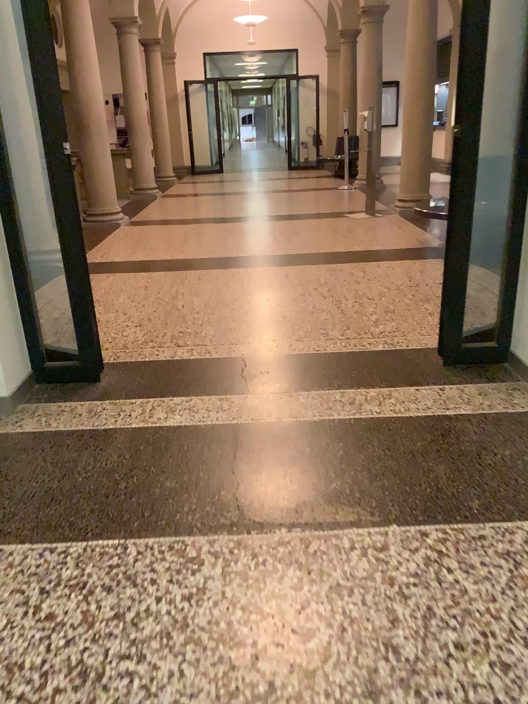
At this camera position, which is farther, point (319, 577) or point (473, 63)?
point (473, 63)

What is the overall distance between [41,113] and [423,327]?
7.98 feet

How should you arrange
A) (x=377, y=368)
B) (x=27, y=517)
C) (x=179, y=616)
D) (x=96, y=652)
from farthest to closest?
(x=377, y=368) → (x=27, y=517) → (x=179, y=616) → (x=96, y=652)

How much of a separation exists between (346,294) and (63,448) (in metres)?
2.55

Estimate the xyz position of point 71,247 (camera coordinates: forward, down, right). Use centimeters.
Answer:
(281, -46, -92)

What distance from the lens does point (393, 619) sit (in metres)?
1.55

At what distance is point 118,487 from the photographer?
2.15 m

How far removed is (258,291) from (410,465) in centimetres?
252

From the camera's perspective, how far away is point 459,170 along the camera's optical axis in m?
2.76

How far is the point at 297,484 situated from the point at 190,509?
394mm

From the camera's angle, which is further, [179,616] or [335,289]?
[335,289]

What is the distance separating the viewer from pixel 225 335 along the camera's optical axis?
364 cm

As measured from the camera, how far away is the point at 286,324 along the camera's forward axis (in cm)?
379

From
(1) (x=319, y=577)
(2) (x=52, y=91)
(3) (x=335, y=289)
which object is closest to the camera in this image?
(1) (x=319, y=577)

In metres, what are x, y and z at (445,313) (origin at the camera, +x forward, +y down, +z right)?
(3.04, -0.16, 0.95)

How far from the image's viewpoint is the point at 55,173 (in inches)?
106

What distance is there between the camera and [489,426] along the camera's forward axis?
8.11ft

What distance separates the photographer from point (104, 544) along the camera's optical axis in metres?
1.86

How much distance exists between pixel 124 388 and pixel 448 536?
176cm

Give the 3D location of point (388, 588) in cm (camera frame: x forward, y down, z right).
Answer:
(165, 69, 35)

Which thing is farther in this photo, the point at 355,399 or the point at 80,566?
the point at 355,399

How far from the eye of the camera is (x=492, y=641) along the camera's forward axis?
1.48 m

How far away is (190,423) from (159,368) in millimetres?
664
